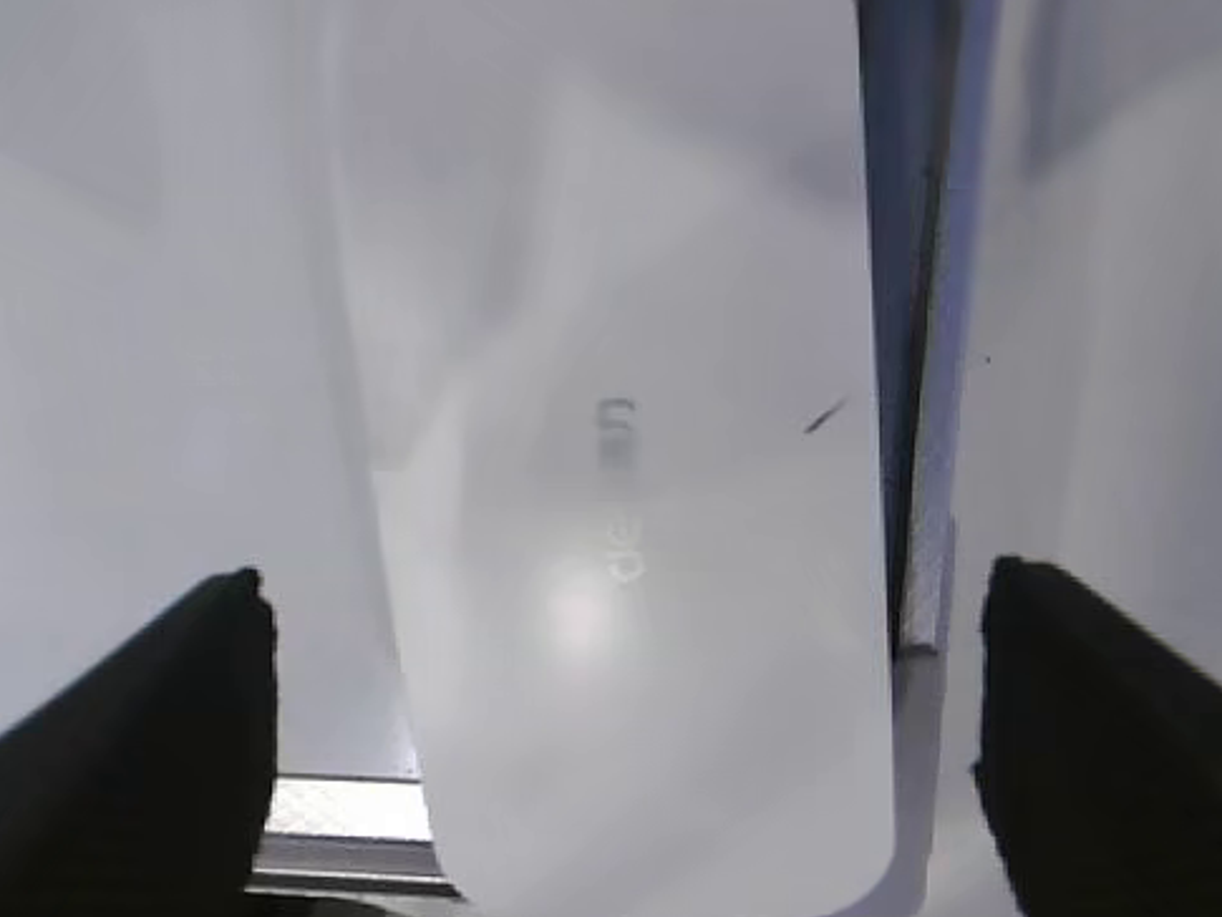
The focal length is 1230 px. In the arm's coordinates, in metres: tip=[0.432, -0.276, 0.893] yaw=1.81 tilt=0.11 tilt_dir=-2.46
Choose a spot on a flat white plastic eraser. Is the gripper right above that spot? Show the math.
Flat white plastic eraser: at (616, 406)
Spot straight below the gripper: (630, 491)
Offset right in the picture ≈ -0.002 m
Offset up in the picture ≈ 0.011 m
Picture right, in the arm's axes = (cos(yaw), sin(yaw)) = (cos(1.81), sin(1.81)) = (-0.237, 0.972)
Picture up, in the arm's axes = (-sin(yaw), cos(yaw)) = (-0.972, -0.237)
Move = offset right · picture right + offset up · picture up = -0.002 · (-0.237, 0.972) + 0.011 · (-0.972, -0.237) = (-0.010, -0.005) m
Goal = tip + move = (0.432, -0.276) + (-0.010, -0.005) = (0.422, -0.281) m
Distance to move = √((-0.010)² + (-0.005)²) = 0.011 m
Lined up (within 0.02 m)? 0.011 < 0.02, so yes
